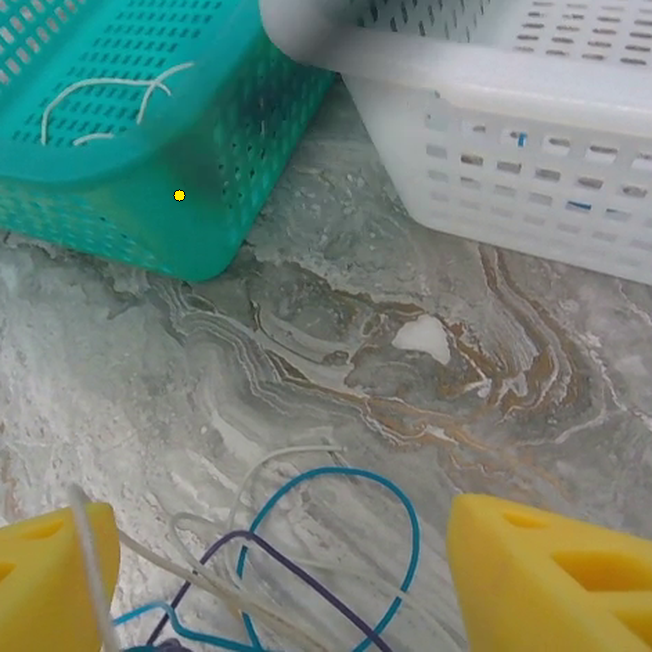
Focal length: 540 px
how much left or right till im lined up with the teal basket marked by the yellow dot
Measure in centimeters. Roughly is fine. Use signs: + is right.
-3
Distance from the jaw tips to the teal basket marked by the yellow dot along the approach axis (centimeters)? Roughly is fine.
10
